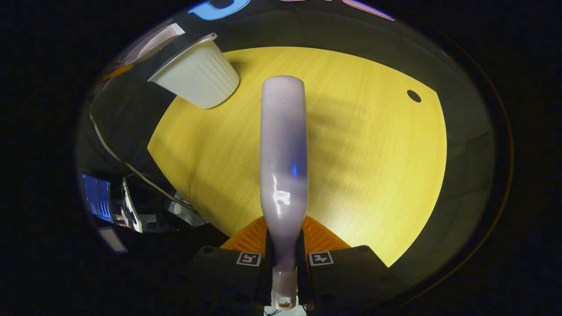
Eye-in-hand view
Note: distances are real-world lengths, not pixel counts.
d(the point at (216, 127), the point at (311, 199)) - 29 centimeters
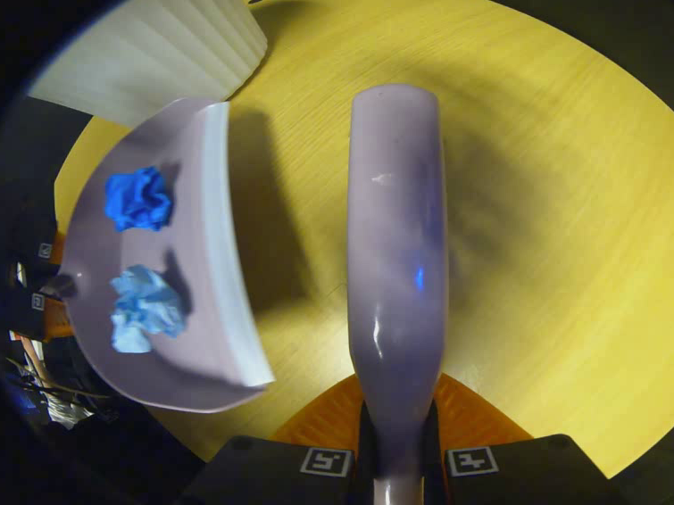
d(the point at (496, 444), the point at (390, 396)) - 4 centimeters
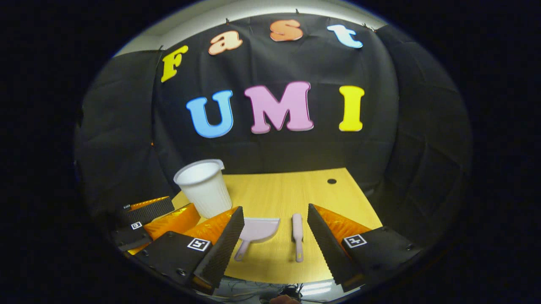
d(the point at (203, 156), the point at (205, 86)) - 37 centimeters
